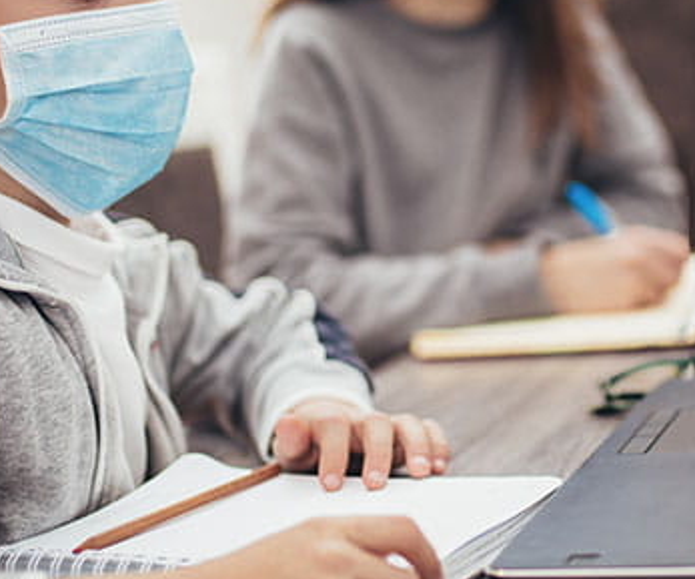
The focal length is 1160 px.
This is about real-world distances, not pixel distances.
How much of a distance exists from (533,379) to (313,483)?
40 cm

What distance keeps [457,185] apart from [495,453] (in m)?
0.86

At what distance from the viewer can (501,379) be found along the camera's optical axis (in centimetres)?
115

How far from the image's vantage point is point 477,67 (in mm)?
1730

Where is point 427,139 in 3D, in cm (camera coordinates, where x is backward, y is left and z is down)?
(-169, -12, -22)

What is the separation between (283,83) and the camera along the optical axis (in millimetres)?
1641

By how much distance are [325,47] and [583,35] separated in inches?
16.3

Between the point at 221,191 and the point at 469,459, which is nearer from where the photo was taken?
the point at 469,459

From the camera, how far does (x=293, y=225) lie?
1.54m

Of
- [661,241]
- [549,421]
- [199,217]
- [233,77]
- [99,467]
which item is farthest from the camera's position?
[233,77]

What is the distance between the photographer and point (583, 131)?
5.60ft

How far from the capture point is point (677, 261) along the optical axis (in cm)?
140

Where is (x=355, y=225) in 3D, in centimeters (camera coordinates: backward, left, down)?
(-170, -1, -9)

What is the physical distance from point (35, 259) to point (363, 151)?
3.00 feet

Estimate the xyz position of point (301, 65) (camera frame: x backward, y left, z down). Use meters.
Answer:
(-1.65, 0.07, -0.32)

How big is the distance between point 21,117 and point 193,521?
286 millimetres

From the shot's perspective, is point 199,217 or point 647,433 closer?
point 647,433

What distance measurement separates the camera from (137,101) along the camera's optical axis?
83 centimetres

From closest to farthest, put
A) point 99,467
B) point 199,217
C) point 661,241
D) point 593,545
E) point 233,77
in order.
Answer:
1. point 593,545
2. point 99,467
3. point 661,241
4. point 199,217
5. point 233,77

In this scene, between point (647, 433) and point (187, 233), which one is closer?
point (647, 433)

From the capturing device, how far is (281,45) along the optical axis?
5.46 feet

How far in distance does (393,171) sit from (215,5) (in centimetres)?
314

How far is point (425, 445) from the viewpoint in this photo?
0.82m
